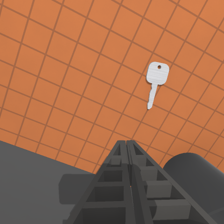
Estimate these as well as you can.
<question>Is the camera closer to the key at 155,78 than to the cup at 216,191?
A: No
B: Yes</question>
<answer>A</answer>
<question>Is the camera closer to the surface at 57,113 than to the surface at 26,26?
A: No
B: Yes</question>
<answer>A</answer>
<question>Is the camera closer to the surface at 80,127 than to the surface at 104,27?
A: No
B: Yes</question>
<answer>A</answer>
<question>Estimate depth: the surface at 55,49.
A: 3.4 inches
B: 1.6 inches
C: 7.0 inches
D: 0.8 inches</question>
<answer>C</answer>
